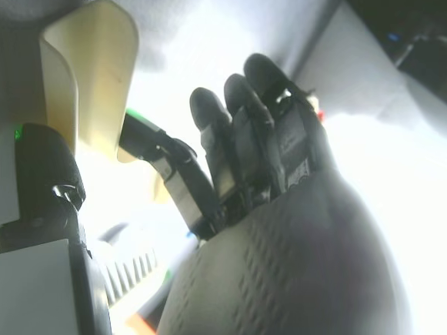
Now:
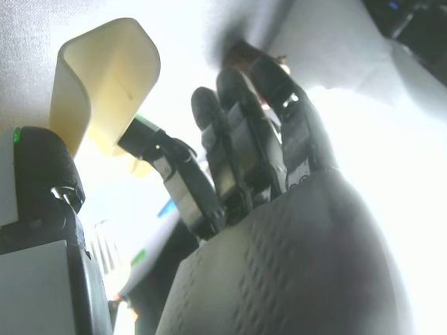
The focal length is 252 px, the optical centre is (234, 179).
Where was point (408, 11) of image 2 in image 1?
[409, 42]
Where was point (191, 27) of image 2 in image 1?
[242, 68]
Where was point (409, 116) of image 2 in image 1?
[427, 140]
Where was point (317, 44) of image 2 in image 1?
[339, 78]
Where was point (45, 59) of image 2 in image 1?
[147, 96]
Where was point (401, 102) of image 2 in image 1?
[418, 127]
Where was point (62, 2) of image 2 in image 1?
[168, 54]
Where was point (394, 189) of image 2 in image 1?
[416, 208]
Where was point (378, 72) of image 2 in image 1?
[396, 101]
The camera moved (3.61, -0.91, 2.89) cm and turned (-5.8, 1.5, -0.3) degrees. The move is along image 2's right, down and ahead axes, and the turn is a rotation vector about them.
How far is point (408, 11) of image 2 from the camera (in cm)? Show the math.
In image 1: (409, 42)
Lens distortion: small
Without the rotation = (409, 42) rotated by (5.8, -1.5, 0.3) degrees = (411, 11)
Parallax in x = 411 - 408 = 3 px, too small to triangulate
Estimated depth ≈ 295.5 cm
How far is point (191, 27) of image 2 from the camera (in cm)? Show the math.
In image 1: (242, 68)
Lens distortion: small
Without the rotation = (242, 68) rotated by (5.8, -1.5, 0.3) degrees = (236, 36)
Parallax in x = 236 - 191 = 45 px
Pixels from centre = 236 - 234 = 2 px
Depth = (focal length · move right - pixels from centre · move ahead) / parallax = (252 · 3.61 - 2 · 2.89) / 45 = (909.72 - 5.78) / 45 = 903.94 / 45 = 20.1 cm
